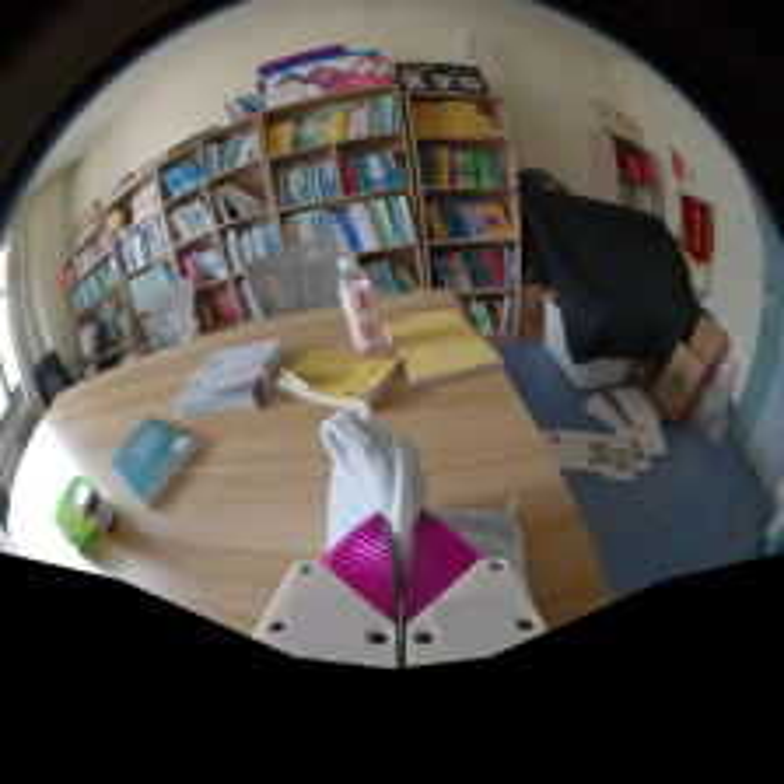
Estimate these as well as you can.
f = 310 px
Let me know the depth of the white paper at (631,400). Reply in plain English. 133.9 centimeters, roughly.
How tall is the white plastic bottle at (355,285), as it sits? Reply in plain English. It stands 19.4 centimeters high.
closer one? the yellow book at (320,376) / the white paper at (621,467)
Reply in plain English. Going with the yellow book.
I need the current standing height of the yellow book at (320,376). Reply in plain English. It stands 3.8 centimeters high.
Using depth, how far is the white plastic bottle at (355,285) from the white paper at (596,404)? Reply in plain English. 147.2 centimeters
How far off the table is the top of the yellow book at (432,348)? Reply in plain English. It reaches 1.7 centimeters.
